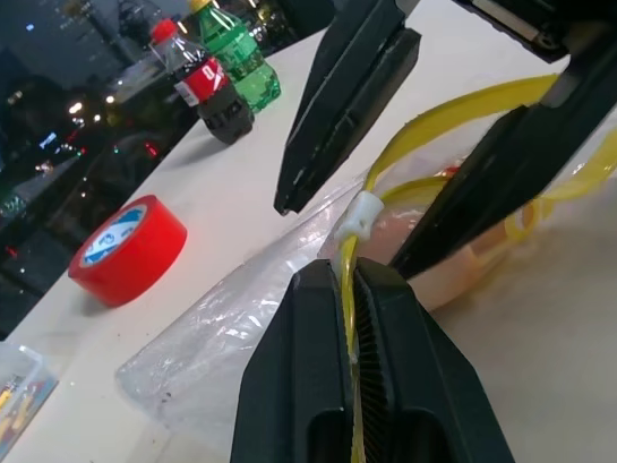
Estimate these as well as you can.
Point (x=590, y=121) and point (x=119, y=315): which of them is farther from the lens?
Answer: point (x=119, y=315)
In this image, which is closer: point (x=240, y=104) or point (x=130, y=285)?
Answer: point (x=130, y=285)
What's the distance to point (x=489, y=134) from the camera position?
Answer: approx. 0.119 m
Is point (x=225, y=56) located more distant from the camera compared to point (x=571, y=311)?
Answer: yes
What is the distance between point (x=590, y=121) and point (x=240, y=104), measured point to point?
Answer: approx. 0.473 m
